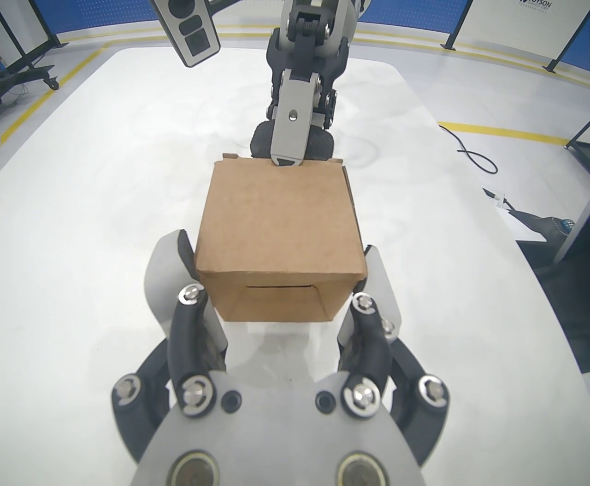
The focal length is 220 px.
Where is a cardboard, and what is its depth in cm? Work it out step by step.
Pixel: (279, 252)
Edges: (198, 237), (360, 239)
Size in pixels = sqrt((360 - 198)^2 + (239 - 237)^2) = 162 px
Real size ≈ 7.7 cm
Distance = focal length * real size / size in pixels = 220 * 7.7 / 162 = 10.5 cm
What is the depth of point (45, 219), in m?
0.200
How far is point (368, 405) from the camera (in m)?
0.055
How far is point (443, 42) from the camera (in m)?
2.331
